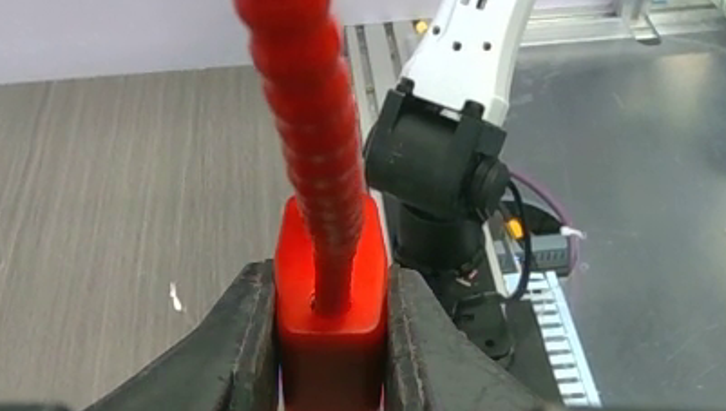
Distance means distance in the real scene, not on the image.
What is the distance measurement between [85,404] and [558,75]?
506 mm

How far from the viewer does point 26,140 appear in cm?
70.3

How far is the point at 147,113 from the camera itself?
727 millimetres

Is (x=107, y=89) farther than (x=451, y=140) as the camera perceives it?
Yes

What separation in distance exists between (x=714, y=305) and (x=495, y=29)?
0.26m

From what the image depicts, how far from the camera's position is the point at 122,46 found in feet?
2.57

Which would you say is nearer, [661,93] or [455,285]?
[455,285]

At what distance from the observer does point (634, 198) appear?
634mm

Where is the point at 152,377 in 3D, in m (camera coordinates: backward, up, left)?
(-0.091, -0.020, 0.024)

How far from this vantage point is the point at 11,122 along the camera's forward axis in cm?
72.3

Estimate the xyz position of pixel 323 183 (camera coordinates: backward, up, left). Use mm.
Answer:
(-88, 2, 5)

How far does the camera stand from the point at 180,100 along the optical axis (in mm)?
741

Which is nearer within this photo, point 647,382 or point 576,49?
point 647,382

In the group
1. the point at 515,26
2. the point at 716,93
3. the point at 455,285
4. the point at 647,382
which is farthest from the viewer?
the point at 716,93

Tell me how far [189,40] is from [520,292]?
0.43 meters

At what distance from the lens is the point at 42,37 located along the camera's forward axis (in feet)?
2.51

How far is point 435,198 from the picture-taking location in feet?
1.60

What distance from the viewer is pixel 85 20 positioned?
758 mm

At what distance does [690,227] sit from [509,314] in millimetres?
171

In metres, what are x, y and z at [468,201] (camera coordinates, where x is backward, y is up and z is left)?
(-0.490, 0.003, -0.065)

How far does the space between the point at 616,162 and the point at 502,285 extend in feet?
0.56

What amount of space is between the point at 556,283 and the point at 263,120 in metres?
0.30

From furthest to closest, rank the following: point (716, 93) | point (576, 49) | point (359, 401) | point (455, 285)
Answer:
point (576, 49) > point (716, 93) > point (455, 285) > point (359, 401)
